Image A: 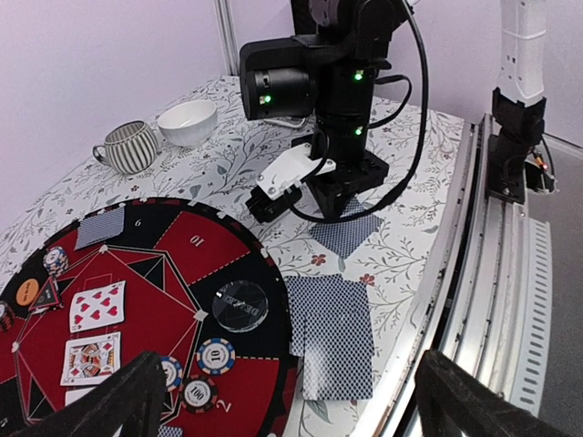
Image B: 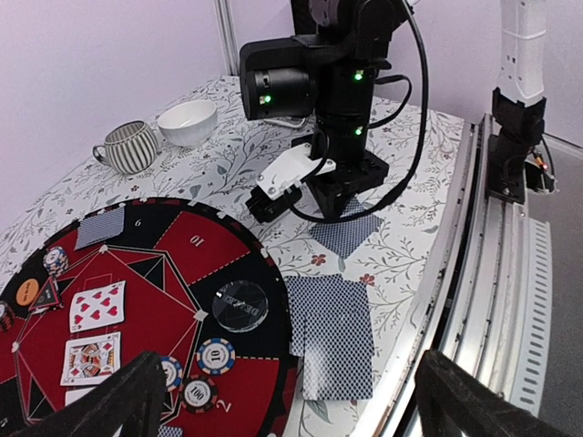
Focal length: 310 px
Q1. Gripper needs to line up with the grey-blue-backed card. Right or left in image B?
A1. left

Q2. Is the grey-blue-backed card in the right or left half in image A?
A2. left

